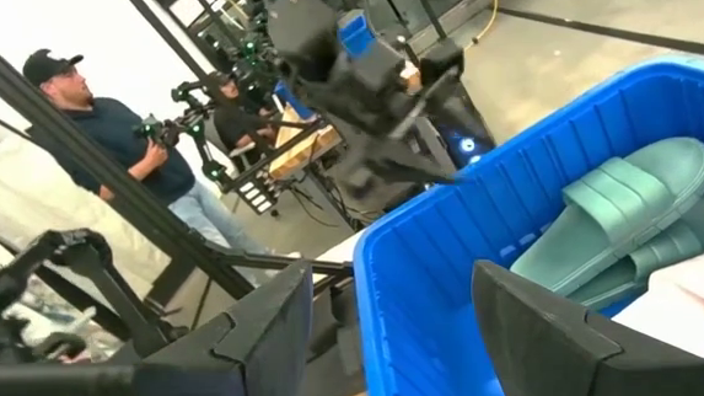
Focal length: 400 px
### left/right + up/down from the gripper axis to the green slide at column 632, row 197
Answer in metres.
The alignment correction needed for the green slide at column 632, row 197 in the gripper frame is 0.278 m to the right and 0.084 m down.

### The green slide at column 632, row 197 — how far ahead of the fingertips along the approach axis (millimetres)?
Around 310 mm to go.

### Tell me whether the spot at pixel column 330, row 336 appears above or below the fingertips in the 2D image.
In the 2D image, the spot at pixel column 330, row 336 is below the fingertips.

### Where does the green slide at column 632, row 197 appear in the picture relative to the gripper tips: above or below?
The green slide at column 632, row 197 appears above the gripper tips in the picture.

